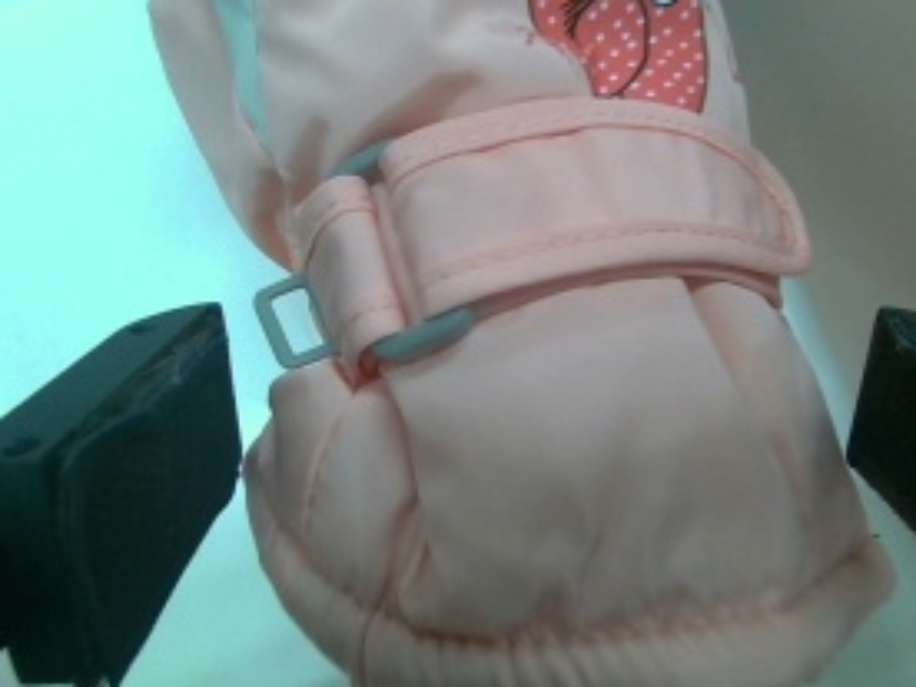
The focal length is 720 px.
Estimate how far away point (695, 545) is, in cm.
7.7
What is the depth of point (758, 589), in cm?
7.9
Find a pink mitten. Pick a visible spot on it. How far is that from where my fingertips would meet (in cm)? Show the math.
Where the fingertips would meet: at (562, 371), depth ≈ 11.2 cm
Pink mitten: at (542, 409), depth ≈ 7.7 cm
Forward = object depth - fingertip depth = 7.7 - 11.2 = -3.5 cm
Right of the fingertips ≈ -0.5 cm
Down from the fingertips ≈ 0.3 cm
Total distance = sqrt(forward^2 + right^2 + down^2) = sqrt((-3.5)^2 + (-0.5)^2 + 0.3^2) = 3.5 cm
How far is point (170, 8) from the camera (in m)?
0.10
